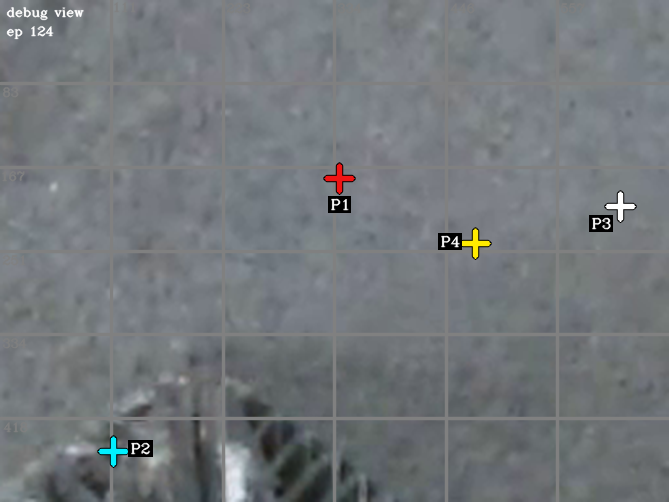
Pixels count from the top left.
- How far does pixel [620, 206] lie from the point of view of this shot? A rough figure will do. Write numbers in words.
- thirteen centimetres
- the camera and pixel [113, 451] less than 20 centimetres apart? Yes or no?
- yes
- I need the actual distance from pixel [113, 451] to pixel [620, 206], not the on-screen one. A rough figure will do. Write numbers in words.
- six centimetres
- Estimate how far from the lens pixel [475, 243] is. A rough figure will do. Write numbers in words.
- thirteen centimetres
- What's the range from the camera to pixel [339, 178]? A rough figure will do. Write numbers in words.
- thirteen centimetres
